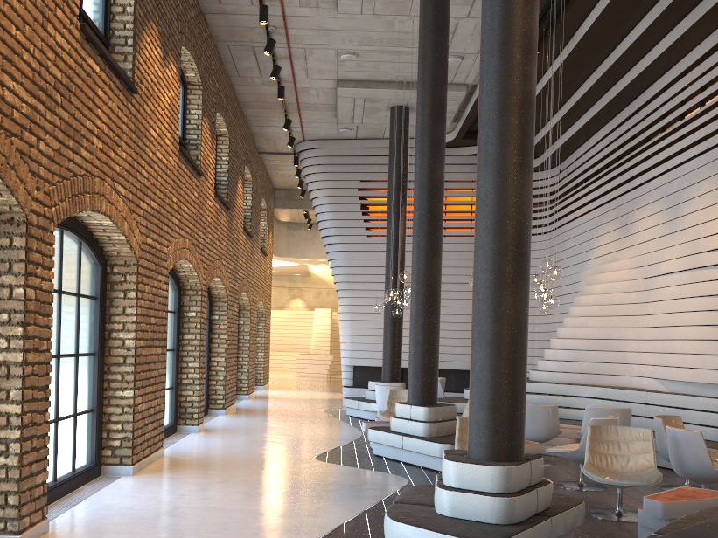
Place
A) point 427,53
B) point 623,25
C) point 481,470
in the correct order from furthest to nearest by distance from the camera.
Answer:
point 623,25
point 427,53
point 481,470

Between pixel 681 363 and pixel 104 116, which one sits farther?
pixel 681 363

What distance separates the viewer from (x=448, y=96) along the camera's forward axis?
1454cm

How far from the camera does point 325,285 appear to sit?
127ft

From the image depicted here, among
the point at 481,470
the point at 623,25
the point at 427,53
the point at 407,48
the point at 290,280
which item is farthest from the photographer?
the point at 290,280

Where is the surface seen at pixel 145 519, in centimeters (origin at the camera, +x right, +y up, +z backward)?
(-169, -198, -591)

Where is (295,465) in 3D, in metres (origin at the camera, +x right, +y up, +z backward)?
(-0.74, -2.28, -8.73)

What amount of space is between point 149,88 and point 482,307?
499 centimetres

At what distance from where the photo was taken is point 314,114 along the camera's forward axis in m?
16.4

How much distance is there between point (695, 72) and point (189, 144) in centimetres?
702

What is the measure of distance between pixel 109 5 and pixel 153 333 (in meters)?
3.40

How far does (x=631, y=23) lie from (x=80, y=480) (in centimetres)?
885

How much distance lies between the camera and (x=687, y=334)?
391 inches

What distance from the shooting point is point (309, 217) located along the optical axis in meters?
29.6

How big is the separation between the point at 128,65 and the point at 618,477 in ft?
19.7

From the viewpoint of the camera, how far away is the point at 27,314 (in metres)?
5.11

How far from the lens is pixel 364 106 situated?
15290 millimetres

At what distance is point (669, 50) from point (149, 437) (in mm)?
8244

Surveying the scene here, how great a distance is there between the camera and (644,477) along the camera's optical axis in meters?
6.57

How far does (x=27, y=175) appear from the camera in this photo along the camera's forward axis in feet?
16.9

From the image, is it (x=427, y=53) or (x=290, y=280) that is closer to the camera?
(x=427, y=53)

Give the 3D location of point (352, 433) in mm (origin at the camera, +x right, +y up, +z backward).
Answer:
(-111, -2613, -12047)

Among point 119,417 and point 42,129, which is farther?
point 119,417
